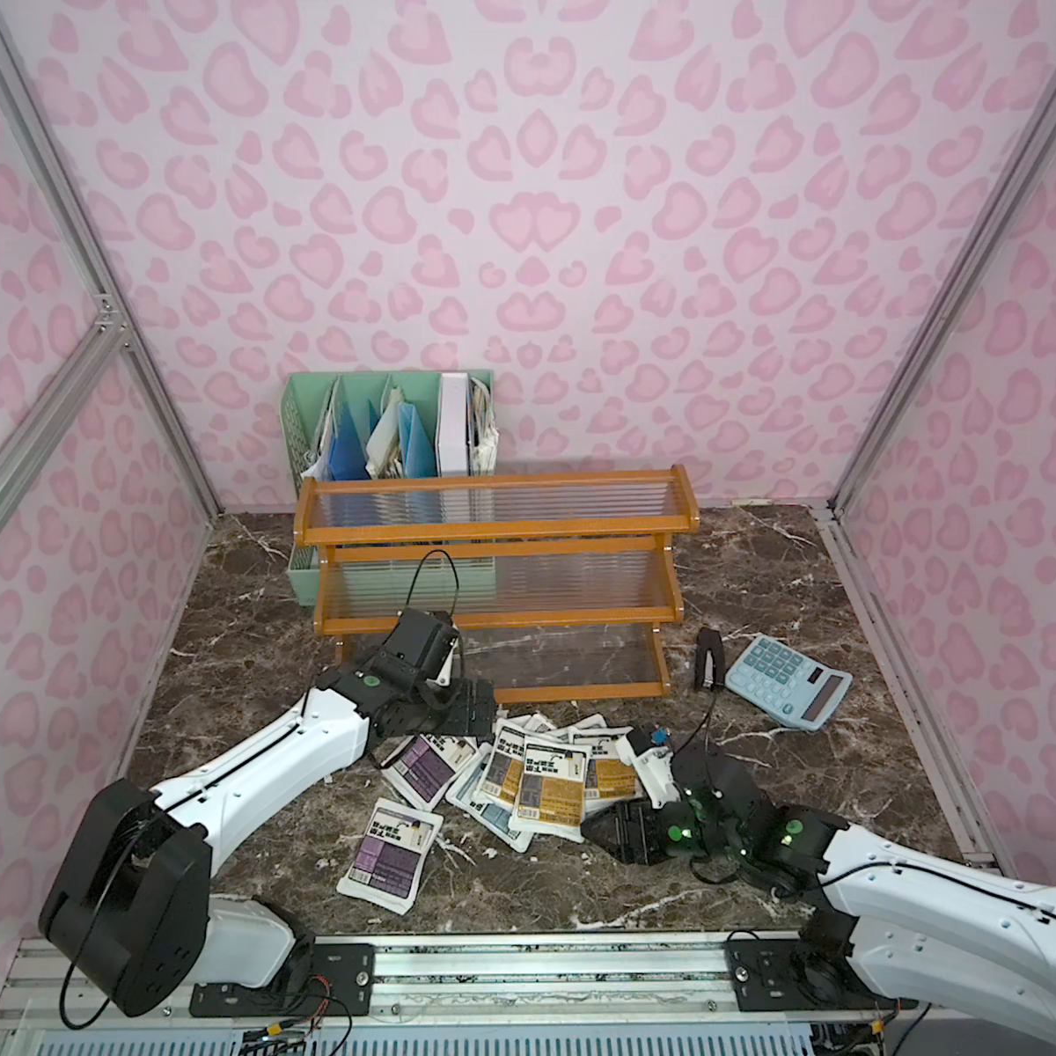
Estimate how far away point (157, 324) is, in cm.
99.5
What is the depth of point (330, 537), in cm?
79.9
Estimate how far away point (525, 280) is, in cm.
95.8
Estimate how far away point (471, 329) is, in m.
1.01
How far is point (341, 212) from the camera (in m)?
0.88
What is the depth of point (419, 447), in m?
0.97
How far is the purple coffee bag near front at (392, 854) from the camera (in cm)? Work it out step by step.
True span ≈ 8.9 cm
Edge pixels: (360, 841), (424, 868)
Span in pixels = √((424 − 360)² + (868 − 841)²) = 69 px
Focal length ≈ 660 px
Depth = focal length × true span ÷ span in pixels = 660 × 8.9 ÷ 69 = 85.1 cm
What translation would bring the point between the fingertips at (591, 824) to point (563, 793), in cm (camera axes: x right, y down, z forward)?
-3.1, -2.6, 3.3
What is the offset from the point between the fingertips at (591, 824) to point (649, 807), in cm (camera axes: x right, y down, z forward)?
5.2, -4.9, -7.7
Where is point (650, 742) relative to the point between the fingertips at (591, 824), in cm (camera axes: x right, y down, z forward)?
6.2, -11.2, -4.2
